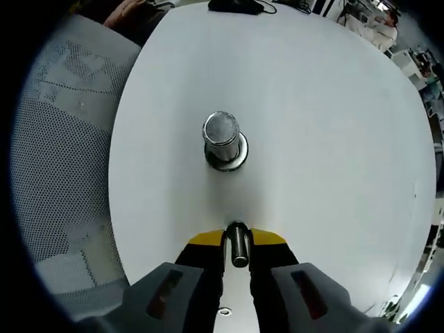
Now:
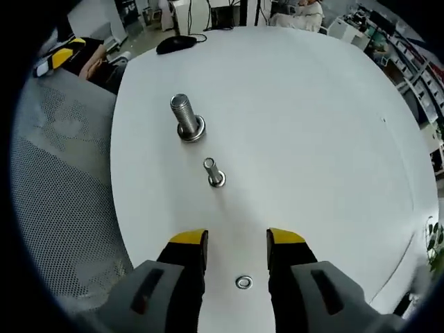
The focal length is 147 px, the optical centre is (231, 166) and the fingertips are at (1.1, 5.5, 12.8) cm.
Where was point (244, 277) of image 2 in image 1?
[224, 308]
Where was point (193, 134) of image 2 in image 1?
[227, 162]
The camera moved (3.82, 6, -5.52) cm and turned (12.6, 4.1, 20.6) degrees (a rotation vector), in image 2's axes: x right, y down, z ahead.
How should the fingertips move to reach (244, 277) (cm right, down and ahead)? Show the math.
Match in image 1: (224, 308)
Lens distortion: too large to triangulate
Estimated depth ≈ 13.3 cm
Right of the camera ≈ 1.6 cm
Down from the camera ≈ 12.8 cm
Offset = (right, down, depth) - fingertips = (1.6, 12.8, 13.3) - (1.1, 5.5, 12.8) = (0.5, 7.3, 0.5) cm
Is that point where the fingertips would close? no
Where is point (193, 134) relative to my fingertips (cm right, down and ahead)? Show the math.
Match in image 1: (227, 162)
Lens distortion: small
Corrected for the turn = (227, 162) rotated by (-12.6, -4.1, -20.6) degrees = (221, 198)
Parallax in y = 198 - 134 = 64 px
Pixels from centre = 198 - 166 = 32 px
Depth = (focal length × move down - pixels from centre × move ahead) / parallax = (147 × 6 - 32 × (-5.52)) / 64 = (882 - (-176.64)) / 64 = 1058.64 / 64 = 16.5 cm
Right of the camera ≈ -4.4 cm
Down from the camera ≈ -3.8 cm
Offset = (right, down, depth) - fingertips = (-4.4, -3.8, 16.5) - (1.1, 5.5, 12.8) = (-5.5, -9.3, 3.7) cm
Is that point where the fingertips would close? no
